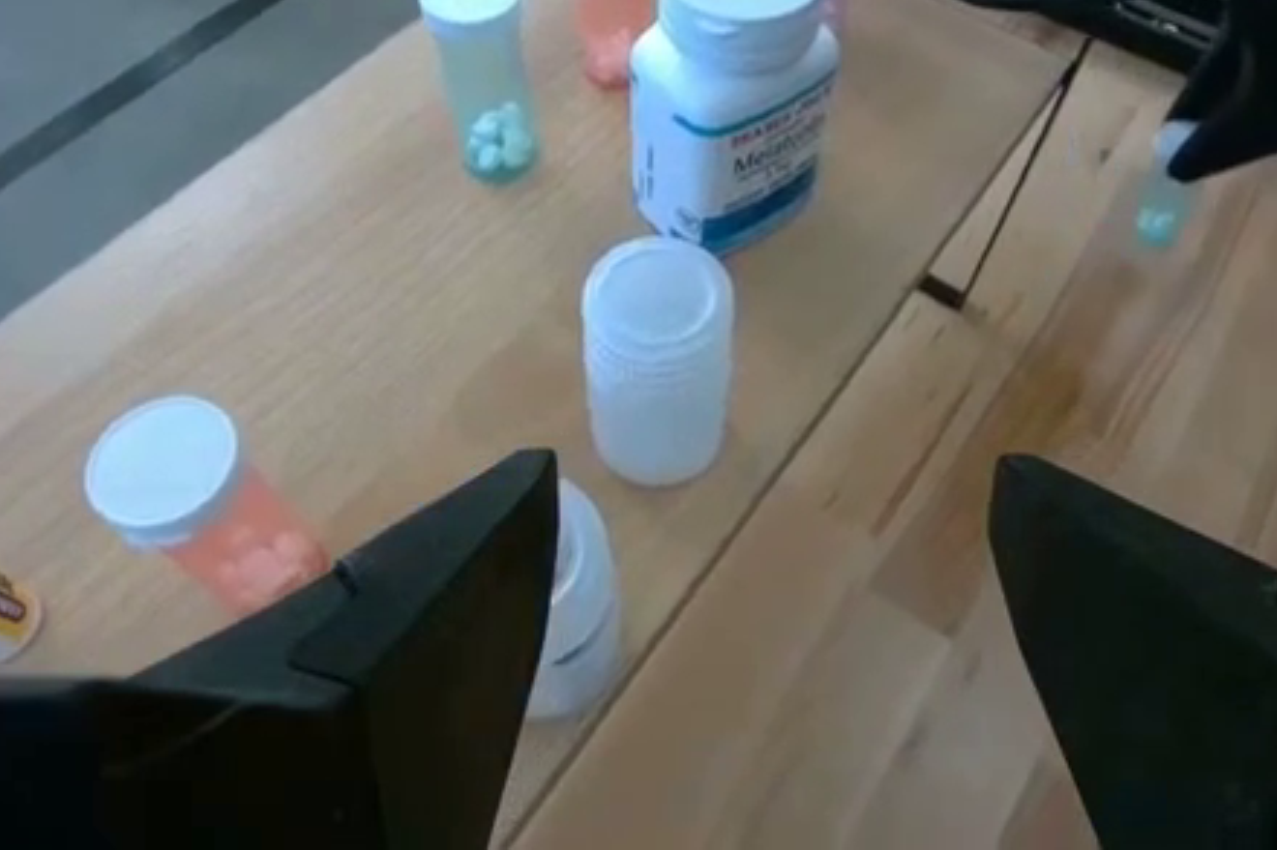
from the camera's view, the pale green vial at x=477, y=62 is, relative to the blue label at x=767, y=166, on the left.
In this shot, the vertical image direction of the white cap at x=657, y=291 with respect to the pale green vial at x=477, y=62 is down.
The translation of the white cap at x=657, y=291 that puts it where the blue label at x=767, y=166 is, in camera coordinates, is 27 mm right, 36 mm up and 58 mm forward.
